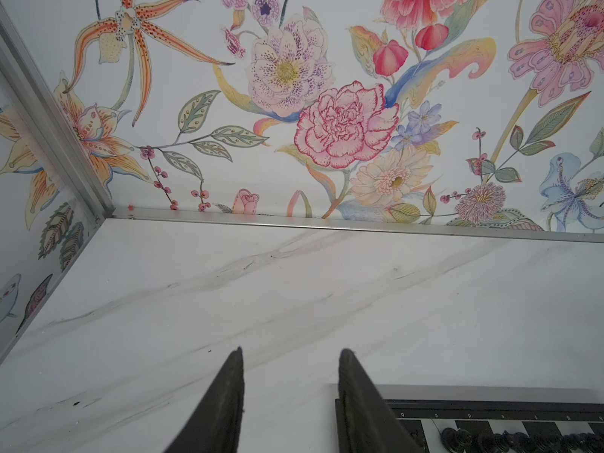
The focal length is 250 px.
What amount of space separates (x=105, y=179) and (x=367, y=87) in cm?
47.4

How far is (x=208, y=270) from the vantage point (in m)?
0.393

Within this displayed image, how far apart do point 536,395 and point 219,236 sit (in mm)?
468

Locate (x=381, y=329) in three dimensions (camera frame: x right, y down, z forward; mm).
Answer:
(107, 130, 353)

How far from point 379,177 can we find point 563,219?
0.406 m

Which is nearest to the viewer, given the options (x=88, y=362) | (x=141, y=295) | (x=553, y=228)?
(x=88, y=362)

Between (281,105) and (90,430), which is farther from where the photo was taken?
(281,105)

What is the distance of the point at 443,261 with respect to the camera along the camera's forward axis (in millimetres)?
441

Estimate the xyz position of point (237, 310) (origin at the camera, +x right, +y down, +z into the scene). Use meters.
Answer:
(-0.090, 0.109, 0.353)

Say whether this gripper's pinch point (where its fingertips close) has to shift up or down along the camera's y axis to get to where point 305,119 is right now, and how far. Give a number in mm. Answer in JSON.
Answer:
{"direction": "up", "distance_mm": 204}

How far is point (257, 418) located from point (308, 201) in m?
0.326

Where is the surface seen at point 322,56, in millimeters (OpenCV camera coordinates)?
(27, -213, 336)

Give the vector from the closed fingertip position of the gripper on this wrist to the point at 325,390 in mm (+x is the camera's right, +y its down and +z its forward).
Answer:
(32, 128, 204)

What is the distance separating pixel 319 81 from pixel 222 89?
140 millimetres

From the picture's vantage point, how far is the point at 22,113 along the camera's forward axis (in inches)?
13.08

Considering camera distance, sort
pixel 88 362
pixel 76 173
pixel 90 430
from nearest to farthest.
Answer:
pixel 90 430, pixel 88 362, pixel 76 173

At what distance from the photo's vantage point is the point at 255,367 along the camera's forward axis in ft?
1.010

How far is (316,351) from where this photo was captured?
12.86 inches

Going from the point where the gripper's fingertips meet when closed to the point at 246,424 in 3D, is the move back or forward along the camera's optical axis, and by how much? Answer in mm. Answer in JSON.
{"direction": "forward", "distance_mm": 176}

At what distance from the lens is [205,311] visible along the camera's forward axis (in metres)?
0.349

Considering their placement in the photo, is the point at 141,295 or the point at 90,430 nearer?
the point at 90,430

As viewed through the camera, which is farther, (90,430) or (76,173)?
(76,173)

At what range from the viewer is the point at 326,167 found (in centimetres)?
44.6

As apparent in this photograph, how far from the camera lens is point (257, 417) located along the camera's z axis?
0.276 metres

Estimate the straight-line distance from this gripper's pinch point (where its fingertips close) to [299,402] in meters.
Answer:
0.236

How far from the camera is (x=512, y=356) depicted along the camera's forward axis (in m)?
0.344

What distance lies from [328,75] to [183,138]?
0.799 ft
